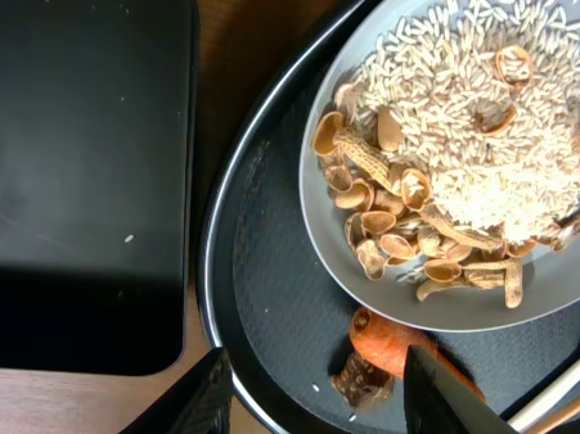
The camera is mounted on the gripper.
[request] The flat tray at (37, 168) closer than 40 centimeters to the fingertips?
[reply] Yes
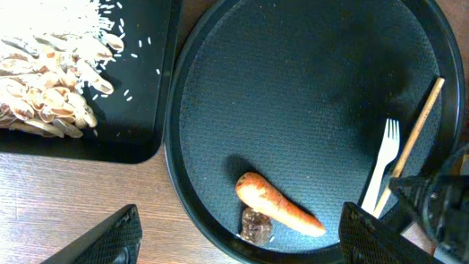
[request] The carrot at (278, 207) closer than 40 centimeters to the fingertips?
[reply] Yes
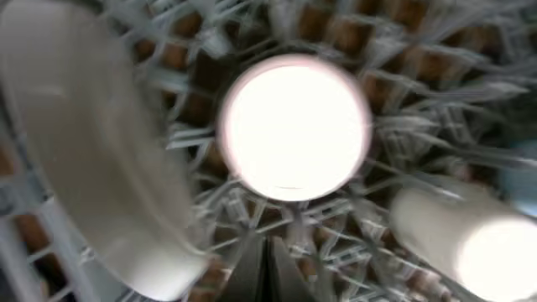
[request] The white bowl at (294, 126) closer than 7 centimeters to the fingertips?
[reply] No
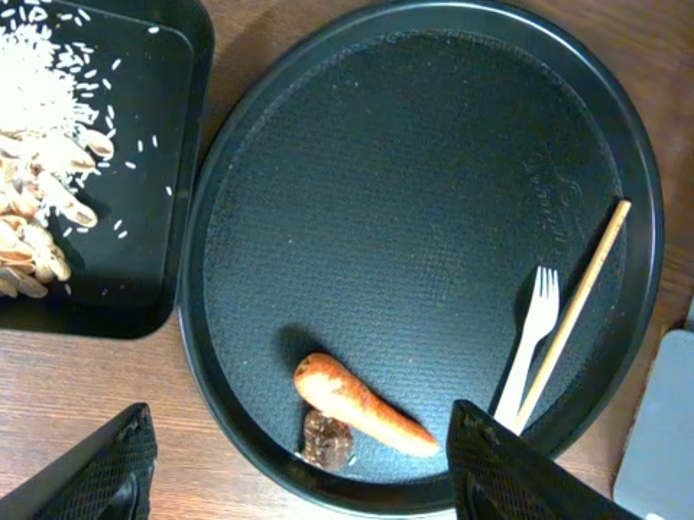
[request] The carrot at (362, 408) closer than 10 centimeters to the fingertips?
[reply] No
